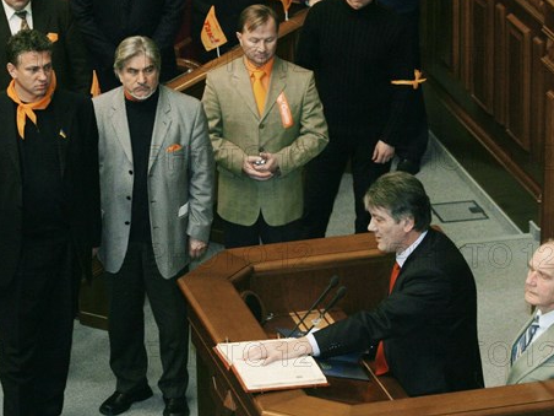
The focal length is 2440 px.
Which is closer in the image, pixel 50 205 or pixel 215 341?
pixel 215 341

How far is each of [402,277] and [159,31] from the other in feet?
13.6

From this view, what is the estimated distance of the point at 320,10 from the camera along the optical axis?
36.4 feet

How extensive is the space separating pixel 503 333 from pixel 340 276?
2.48 metres

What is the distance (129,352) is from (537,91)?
3073 millimetres

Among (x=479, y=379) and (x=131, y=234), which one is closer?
(x=479, y=379)

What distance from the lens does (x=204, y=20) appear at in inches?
510

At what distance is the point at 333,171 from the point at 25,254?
2.26 metres

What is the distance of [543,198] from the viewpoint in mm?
11202

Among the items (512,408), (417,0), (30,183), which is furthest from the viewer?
(417,0)

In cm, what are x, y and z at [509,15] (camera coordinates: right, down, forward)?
(123, -102, 1287)

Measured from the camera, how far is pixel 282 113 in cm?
1047

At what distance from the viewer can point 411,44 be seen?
11177 mm

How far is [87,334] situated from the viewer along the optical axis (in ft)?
38.5

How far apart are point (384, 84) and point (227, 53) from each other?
145 cm

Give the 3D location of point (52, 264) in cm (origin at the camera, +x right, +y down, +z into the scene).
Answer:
(-89, 22, 964)

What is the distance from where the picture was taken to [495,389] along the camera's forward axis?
725 centimetres

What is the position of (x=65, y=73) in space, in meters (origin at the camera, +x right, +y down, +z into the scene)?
(-0.96, -0.61, 11.08)

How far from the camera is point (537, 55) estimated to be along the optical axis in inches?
494

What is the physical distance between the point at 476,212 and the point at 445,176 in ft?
2.34

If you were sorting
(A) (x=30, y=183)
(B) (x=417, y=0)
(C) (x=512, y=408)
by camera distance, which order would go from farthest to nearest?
(B) (x=417, y=0)
(A) (x=30, y=183)
(C) (x=512, y=408)

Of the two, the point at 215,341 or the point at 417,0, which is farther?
the point at 417,0

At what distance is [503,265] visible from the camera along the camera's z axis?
12.1m
